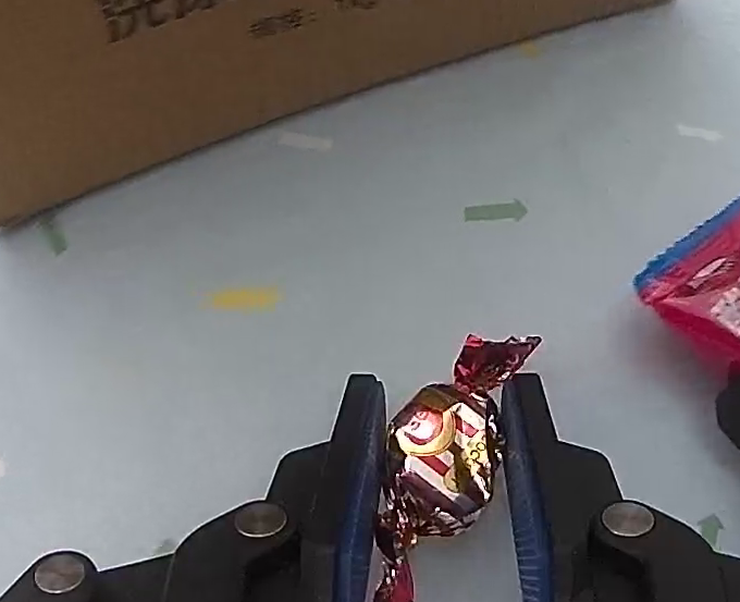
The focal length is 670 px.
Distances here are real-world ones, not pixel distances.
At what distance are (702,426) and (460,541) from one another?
59 mm

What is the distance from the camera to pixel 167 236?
160 mm

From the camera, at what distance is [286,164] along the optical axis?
0.554 ft

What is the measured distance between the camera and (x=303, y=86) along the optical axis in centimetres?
16.5

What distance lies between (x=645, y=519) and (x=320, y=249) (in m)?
0.101

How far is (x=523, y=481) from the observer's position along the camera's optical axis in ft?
0.302

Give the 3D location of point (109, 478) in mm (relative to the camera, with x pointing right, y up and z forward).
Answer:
(-57, -39, 134)

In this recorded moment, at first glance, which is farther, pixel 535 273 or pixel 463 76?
pixel 463 76

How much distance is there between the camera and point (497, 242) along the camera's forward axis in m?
0.157

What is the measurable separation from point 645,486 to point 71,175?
152mm

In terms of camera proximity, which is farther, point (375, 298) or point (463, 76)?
point (463, 76)

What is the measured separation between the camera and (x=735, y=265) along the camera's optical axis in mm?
124

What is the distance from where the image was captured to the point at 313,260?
6.16 inches

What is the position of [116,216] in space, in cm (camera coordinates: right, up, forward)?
(-6.6, 2.0, 16.3)

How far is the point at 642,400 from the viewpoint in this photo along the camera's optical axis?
0.452 feet

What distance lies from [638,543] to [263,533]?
0.150ft

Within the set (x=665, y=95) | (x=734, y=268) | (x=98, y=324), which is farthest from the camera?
(x=665, y=95)

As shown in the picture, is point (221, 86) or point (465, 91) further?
point (465, 91)

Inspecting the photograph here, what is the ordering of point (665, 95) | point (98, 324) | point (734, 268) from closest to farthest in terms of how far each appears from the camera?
point (734, 268), point (98, 324), point (665, 95)

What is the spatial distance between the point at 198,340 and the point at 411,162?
6.9cm

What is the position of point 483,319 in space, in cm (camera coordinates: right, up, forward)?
(2.5, -0.4, 14.8)

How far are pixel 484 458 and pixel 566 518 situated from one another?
3.0cm

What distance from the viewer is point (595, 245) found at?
156 millimetres
